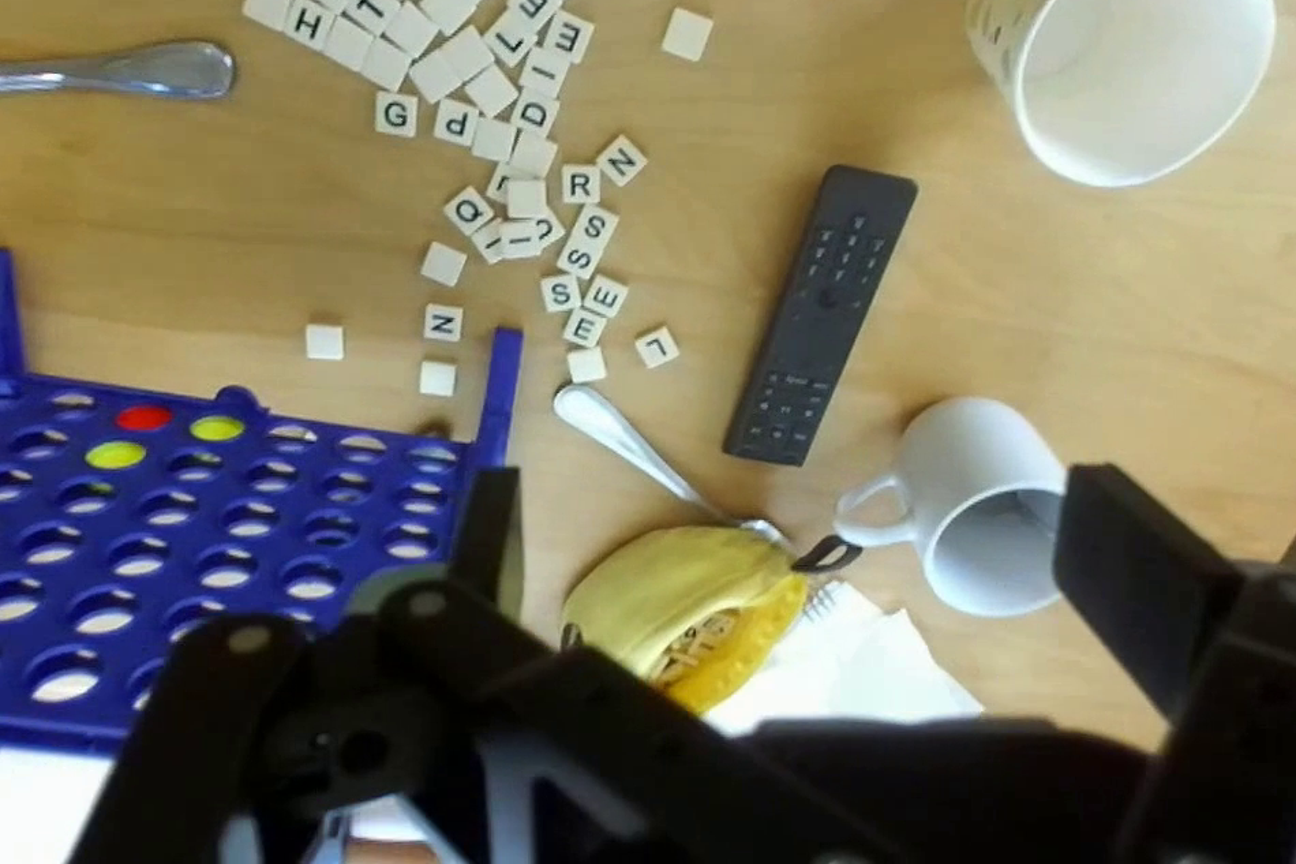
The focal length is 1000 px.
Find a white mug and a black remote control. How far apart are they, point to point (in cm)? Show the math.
White mug: pixel (978, 477), depth: about 47.9 cm
Black remote control: pixel (851, 227), depth: about 48.2 cm
Difference in the image plane: about 13.4 cm
Depth difference = 48.2 - 47.9 = 0.3 cm
Distance = sqrt(difference in the image plane^2 + depth difference^2) = sqrt(13.4^2 + 0.3^2) = 13.4 cm
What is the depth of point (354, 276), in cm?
52.9
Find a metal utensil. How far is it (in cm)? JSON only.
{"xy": [184, 70], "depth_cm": 47.1}
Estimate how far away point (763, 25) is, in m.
0.46
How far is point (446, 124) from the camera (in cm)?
48.5
